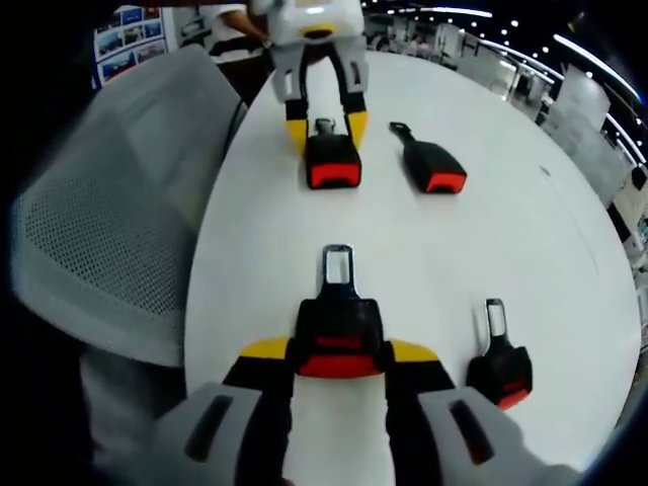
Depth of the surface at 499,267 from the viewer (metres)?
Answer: Approximately 0.151 m
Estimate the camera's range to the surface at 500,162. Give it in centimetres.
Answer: Approximately 24.8 cm
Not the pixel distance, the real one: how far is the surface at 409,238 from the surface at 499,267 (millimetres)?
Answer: Approximately 95 mm
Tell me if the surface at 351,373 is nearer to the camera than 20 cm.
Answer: Yes
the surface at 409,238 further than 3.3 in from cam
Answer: Yes
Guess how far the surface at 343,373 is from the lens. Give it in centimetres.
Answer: Approximately 10.2 cm
